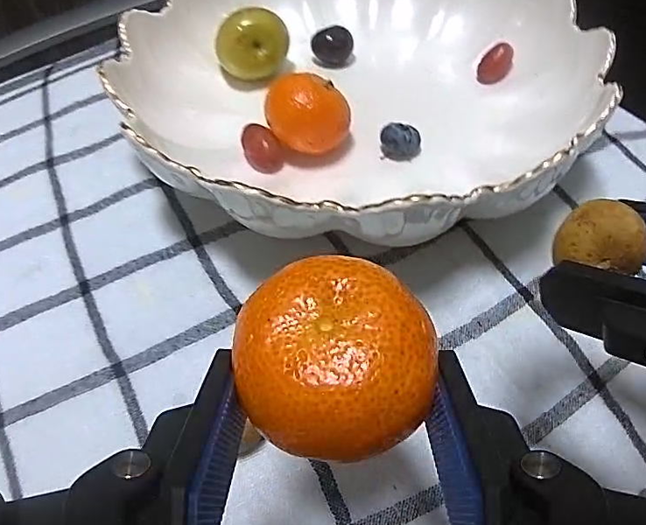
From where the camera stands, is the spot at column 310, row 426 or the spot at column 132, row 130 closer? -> spot at column 310, row 426
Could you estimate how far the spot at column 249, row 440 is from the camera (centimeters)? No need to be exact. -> 19
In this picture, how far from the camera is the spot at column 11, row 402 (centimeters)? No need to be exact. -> 21
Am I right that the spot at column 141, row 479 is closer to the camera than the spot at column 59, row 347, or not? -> Yes
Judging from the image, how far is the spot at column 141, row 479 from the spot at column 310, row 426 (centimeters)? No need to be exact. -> 3
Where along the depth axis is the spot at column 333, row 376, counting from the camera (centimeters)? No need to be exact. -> 10
